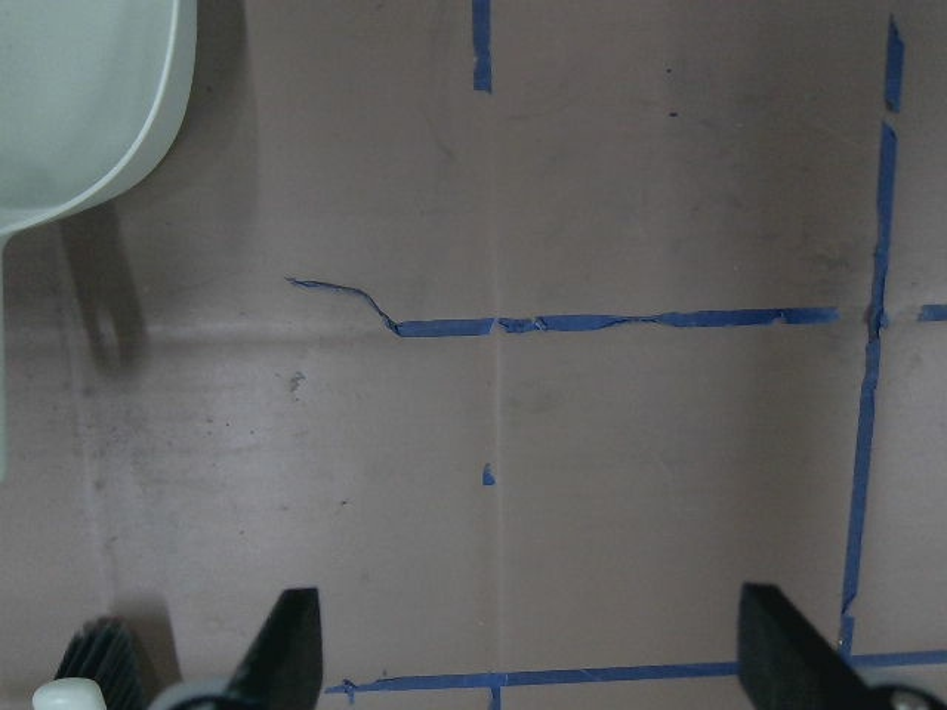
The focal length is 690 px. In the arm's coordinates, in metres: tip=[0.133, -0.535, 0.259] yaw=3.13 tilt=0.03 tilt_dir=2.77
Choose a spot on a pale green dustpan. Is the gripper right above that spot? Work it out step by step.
Pale green dustpan: at (96, 73)
Spot straight below the gripper: (483, 396)
Gap right in the image ≈ -0.211 m
Gap up in the image ≈ 0.191 m
Image right, in the arm's axes = (cos(yaw), sin(yaw)) = (cos(3.13), sin(3.13)) = (-1.000, 0.012)
Image up, in the arm's axes = (-sin(yaw), cos(yaw)) = (-0.012, -1.000)
Move = gap right × image right + gap up × image up = -0.211 × (-1.000, 0.012) + 0.191 × (-0.012, -1.000) = (0.209, -0.194) m
Goal = tip + move = (0.133, -0.535) + (0.209, -0.194) = (0.342, -0.729) m
Distance to move = √(0.209² + (-0.194)²) = 0.285 m
Lined up (within 0.02 m)? 0.285 ≥ 0.02, so no
